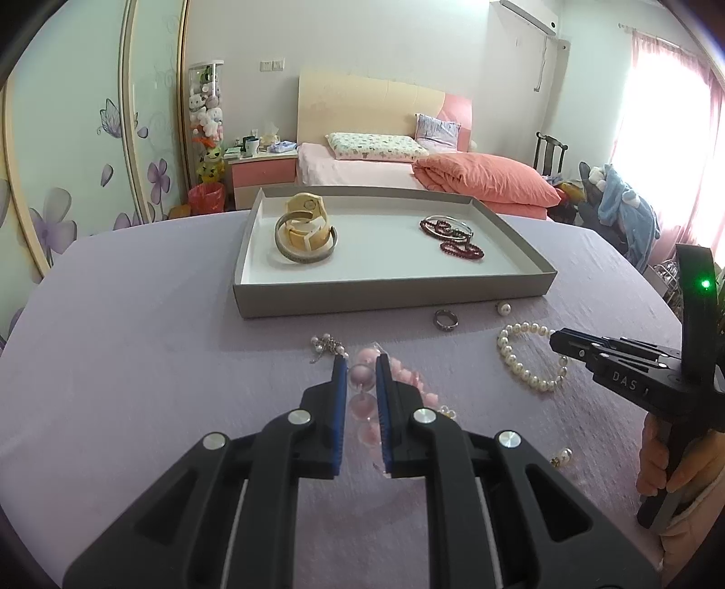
the surface at (384, 489) camera depth: 12.9cm
the surface at (439, 87)–the surface at (421, 118) distance: 43.0cm
the surface at (296, 99) depth estimate: 165.8cm
direct distance the surface at (158, 114)–the surface at (384, 489): 193.6cm
further back: the surface at (209, 332) or the surface at (158, 114): The surface at (158, 114)
